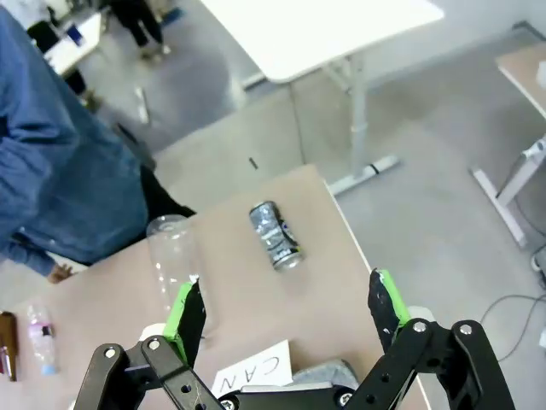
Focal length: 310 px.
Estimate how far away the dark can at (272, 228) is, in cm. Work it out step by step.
Physical span ≈ 11.6 cm
Opposite edges: (259, 203), (291, 266)
Span in the image = √((291 − 259)² + (266 − 203)²) = 71 px
Distance from the camera = focal length × physical span ÷ span in the image = 310 × 11.6 ÷ 71 = 50.6 cm
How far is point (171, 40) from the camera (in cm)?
241.0
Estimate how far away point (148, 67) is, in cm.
230.2
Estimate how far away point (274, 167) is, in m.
1.626
